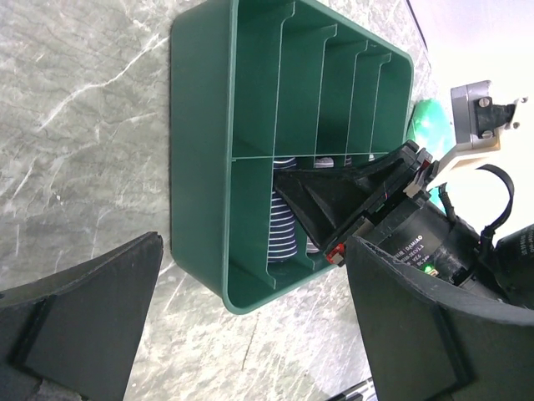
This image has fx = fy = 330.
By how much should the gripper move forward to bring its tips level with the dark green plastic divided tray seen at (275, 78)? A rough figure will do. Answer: 15 centimetres.
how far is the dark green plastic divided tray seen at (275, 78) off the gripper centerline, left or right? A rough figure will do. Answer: Right: 1 centimetre.
